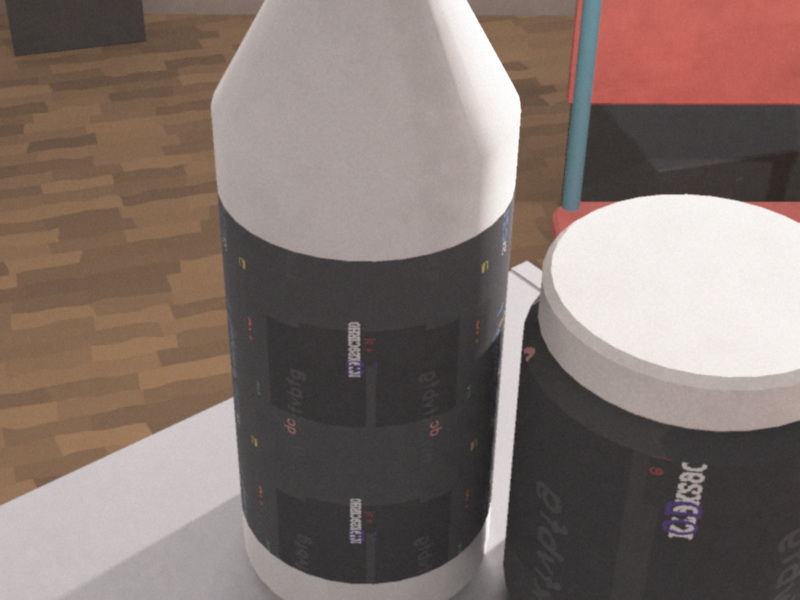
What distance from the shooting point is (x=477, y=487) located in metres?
0.349

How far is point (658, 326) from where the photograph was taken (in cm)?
29.2

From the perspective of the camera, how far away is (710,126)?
8.524 ft

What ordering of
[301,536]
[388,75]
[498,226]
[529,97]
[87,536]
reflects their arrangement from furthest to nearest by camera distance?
[529,97] → [87,536] → [301,536] → [498,226] → [388,75]

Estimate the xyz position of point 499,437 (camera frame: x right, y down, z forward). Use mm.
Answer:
(30, 42, 415)

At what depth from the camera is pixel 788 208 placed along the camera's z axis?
7.067 ft

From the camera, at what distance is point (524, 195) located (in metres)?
3.030

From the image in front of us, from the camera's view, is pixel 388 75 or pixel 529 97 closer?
pixel 388 75

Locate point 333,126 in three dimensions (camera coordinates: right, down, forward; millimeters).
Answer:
(-13, -35, 275)

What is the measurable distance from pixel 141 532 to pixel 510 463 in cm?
10.9

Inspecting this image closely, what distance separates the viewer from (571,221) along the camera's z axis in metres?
2.116

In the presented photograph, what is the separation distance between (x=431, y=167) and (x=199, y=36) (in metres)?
3.468

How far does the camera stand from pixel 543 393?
306 mm

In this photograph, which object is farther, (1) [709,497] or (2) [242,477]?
(2) [242,477]

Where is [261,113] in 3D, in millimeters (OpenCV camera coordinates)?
(-29, -38, 282)

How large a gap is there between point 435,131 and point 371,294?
1.52 inches

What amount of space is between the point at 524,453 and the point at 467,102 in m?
0.090

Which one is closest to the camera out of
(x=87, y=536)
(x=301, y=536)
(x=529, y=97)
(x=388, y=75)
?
(x=388, y=75)

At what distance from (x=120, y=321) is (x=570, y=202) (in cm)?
97.8

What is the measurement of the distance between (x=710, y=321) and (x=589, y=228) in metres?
0.042

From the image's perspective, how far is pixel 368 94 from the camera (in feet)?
0.898

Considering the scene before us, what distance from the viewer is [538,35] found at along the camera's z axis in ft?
12.041

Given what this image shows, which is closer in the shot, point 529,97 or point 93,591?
point 93,591
